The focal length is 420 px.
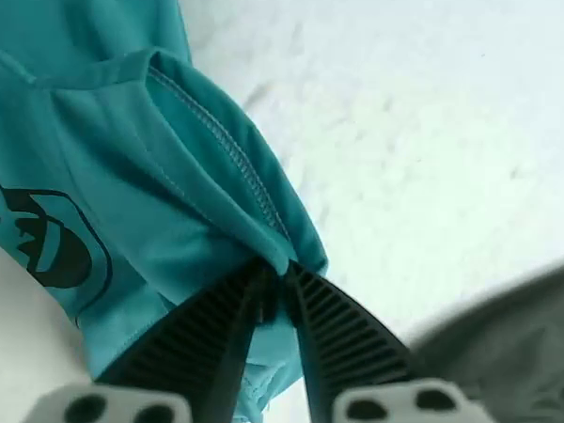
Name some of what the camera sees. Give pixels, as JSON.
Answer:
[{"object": "teal shirt", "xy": [149, 174]}]

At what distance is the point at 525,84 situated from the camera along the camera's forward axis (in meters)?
0.26

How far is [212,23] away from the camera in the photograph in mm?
243

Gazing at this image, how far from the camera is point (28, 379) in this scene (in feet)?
0.89

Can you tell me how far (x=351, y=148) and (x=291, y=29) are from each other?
77 mm

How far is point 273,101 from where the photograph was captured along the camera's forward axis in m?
0.25

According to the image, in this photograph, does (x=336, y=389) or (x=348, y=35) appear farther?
(x=348, y=35)

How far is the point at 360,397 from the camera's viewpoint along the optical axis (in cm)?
7.5

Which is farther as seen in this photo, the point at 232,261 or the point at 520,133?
the point at 520,133

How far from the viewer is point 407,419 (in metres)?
0.07

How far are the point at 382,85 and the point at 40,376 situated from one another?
278 mm

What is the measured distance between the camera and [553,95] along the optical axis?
0.855ft

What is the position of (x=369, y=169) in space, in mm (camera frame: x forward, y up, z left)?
(262, 26, -55)

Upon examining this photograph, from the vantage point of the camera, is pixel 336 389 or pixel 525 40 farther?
pixel 525 40

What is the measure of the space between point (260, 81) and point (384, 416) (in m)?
0.21

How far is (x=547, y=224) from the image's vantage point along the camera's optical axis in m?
0.28

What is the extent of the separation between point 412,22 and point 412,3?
1.0 cm

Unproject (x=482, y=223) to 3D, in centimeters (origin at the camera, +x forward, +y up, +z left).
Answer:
(27.3, -0.8, -13.1)
